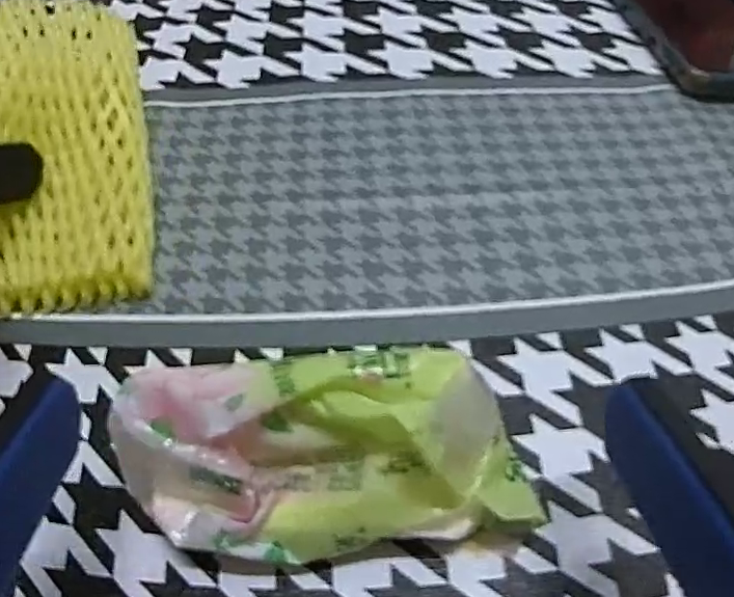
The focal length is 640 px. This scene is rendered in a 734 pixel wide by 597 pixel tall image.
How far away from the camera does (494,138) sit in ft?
0.71

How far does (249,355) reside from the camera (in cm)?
16.4

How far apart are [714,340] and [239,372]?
0.423ft

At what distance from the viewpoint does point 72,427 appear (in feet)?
0.35

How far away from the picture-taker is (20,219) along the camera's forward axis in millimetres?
168

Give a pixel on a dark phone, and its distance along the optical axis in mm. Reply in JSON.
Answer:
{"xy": [692, 16], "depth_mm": 257}

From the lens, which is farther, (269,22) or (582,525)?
(269,22)

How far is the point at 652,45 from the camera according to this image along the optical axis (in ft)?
0.83

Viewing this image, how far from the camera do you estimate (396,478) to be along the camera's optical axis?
0.12 m

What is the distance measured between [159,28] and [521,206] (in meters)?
0.20

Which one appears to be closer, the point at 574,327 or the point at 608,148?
the point at 574,327

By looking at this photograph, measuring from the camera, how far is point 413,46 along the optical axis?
0.845 ft

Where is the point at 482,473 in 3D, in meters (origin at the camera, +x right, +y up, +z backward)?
(0.022, -0.035, -0.120)

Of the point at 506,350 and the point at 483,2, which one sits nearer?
the point at 506,350

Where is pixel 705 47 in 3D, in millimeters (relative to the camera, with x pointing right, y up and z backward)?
(153, 105, -238)

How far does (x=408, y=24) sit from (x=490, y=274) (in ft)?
0.49

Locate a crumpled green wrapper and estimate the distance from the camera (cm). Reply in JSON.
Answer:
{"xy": [340, 457], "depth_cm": 12.1}

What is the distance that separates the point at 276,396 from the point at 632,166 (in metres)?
0.16

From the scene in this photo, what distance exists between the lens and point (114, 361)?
162mm
